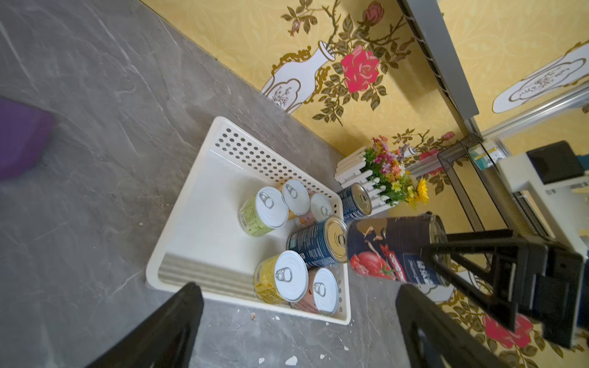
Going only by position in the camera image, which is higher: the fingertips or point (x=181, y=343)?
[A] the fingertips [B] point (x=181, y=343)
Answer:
A
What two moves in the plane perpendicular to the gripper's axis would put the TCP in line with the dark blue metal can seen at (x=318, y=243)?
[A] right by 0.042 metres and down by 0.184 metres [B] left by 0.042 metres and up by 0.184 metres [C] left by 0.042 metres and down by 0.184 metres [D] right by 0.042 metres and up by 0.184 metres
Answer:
A
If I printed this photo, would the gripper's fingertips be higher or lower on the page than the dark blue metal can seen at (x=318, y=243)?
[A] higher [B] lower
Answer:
B
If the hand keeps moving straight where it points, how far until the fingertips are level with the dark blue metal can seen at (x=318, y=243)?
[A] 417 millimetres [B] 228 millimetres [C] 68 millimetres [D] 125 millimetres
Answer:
B
